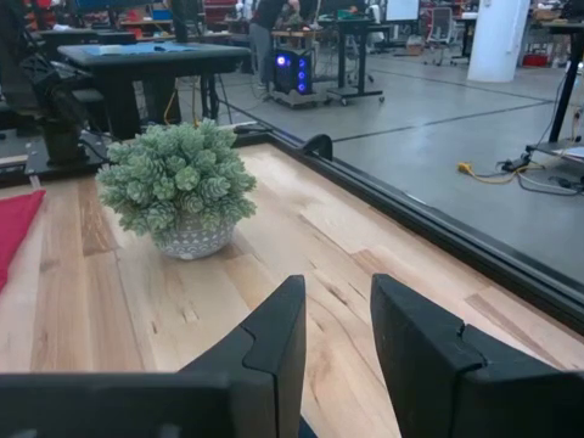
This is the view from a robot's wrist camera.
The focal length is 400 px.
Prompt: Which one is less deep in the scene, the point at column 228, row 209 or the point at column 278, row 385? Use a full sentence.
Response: In this photo, of the point at column 228, row 209 and the point at column 278, row 385, the one closer to the camera is the point at column 278, row 385.

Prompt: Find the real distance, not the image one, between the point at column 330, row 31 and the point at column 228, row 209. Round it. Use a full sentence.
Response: The distance from the point at column 330, row 31 to the point at column 228, row 209 is 441 cm.

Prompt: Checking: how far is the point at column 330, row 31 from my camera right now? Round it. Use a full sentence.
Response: Seen from the camera, the point at column 330, row 31 lies at a depth of 427 cm.

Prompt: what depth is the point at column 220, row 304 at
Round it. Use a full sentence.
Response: The point at column 220, row 304 sits 37 cm from the camera.

